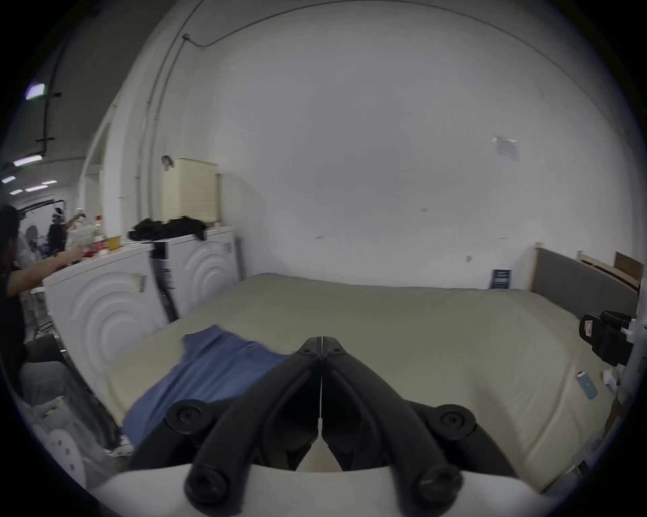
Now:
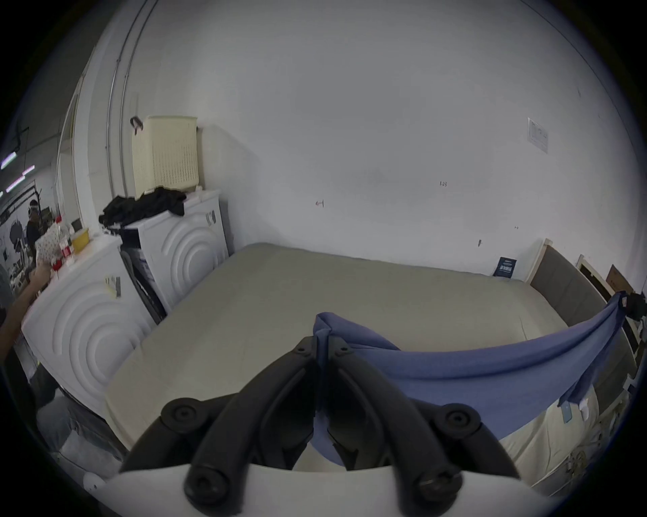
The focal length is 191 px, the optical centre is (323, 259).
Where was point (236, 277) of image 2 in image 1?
[245, 295]
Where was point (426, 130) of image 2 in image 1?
[403, 166]
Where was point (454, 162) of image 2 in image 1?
[430, 189]
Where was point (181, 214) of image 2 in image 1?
[203, 239]
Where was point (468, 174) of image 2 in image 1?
[445, 197]
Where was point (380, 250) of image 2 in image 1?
[374, 276]
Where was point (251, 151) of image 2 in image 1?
[262, 194]
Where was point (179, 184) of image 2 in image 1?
[201, 217]
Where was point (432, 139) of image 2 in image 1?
[409, 173]
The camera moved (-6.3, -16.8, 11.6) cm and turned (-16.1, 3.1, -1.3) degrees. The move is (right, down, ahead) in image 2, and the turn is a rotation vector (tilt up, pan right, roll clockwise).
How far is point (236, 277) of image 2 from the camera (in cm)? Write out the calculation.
In image 1: (245, 295)
Lens distortion: too large to triangulate
Depth by eye ≈ 80.8 cm
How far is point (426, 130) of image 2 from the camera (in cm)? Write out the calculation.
In image 1: (403, 166)
Lens distortion: too large to triangulate
Depth by eye ≈ 70.0 cm
